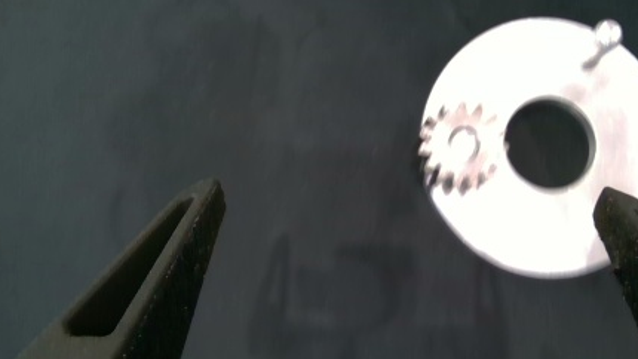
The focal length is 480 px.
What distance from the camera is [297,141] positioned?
0.26 m

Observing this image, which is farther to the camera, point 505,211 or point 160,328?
point 505,211

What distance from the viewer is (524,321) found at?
0.24 metres

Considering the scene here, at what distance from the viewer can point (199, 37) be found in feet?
0.89

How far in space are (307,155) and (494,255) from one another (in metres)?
0.11

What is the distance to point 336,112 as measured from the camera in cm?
26.3

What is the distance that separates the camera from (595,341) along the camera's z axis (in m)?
0.24

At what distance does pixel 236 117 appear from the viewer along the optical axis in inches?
10.43

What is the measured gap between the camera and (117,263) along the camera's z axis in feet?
0.31

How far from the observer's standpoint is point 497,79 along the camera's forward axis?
259 millimetres

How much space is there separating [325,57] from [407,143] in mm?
65

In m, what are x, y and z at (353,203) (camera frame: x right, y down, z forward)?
(0.019, 0.013, 0.255)

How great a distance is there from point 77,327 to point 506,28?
25.6cm

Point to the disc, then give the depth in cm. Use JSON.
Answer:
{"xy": [546, 236], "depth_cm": 24.5}

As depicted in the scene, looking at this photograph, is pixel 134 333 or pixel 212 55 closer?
pixel 134 333

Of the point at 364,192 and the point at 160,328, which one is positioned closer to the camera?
the point at 160,328

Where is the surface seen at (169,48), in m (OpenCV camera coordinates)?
(-0.079, -0.070, 0.272)

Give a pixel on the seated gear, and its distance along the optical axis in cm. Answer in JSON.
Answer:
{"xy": [459, 147], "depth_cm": 22.7}

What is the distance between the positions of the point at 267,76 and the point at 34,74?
0.12 meters
